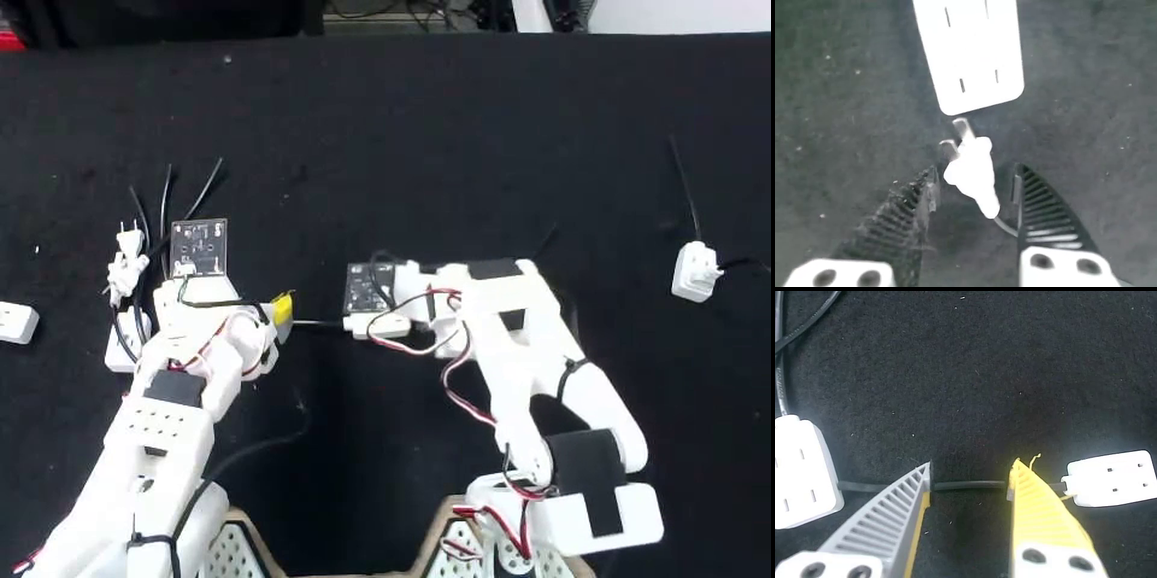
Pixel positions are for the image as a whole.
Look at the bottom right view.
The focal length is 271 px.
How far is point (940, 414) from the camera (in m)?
0.181
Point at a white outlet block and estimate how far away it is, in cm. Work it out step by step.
Location: (799, 477)
Edges: (809, 421), (809, 522)
Span in pixels = 522 - 421 = 101 px
Physical span ≈ 5.4 cm
Depth = focal length × physical span / span in pixels = 271 × 5.4 / 101 = 14.5 cm
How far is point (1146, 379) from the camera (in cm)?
21.8
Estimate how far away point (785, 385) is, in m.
0.173
